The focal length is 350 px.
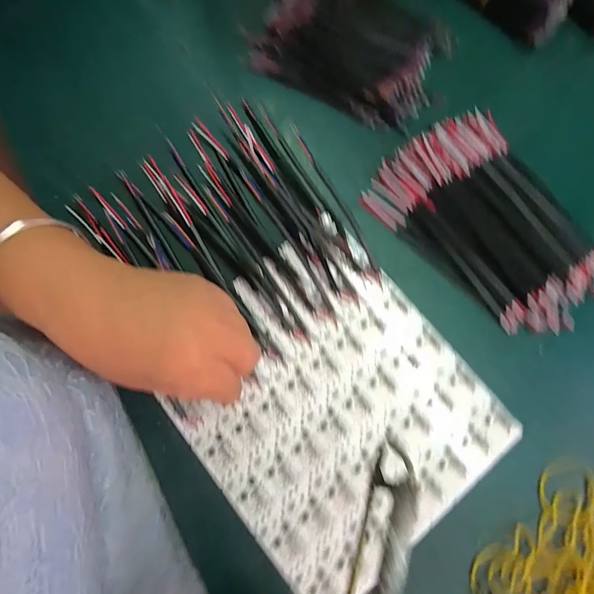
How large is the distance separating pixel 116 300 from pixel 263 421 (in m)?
0.136

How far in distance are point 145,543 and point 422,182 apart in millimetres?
353

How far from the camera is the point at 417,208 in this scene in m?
0.303

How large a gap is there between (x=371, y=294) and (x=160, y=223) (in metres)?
0.193

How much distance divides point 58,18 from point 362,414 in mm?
501

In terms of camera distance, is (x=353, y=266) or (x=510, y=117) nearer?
(x=353, y=266)

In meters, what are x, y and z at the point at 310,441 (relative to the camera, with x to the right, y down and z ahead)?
(0.011, 0.112, 0.264)

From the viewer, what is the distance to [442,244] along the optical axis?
296 millimetres

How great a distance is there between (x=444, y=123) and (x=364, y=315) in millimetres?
180

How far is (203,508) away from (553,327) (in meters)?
0.318

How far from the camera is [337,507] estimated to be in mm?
254

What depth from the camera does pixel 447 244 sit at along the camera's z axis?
29.5 cm

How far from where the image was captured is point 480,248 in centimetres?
28.8

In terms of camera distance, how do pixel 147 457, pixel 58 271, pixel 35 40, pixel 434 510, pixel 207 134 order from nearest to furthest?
pixel 58 271, pixel 434 510, pixel 147 457, pixel 207 134, pixel 35 40

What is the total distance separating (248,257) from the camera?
0.989ft

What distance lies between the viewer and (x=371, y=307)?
289 millimetres

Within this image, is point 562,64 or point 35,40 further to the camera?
point 35,40

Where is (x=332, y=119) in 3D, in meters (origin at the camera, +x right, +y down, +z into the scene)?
(0.036, -0.167, 0.336)

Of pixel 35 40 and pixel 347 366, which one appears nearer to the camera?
pixel 347 366

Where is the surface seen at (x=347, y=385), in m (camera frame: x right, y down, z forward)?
(0.041, 0.071, 0.274)

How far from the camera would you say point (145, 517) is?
0.256 m

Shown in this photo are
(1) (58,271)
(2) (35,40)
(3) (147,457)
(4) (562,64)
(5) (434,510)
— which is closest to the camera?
(1) (58,271)

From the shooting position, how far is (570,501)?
0.814 ft
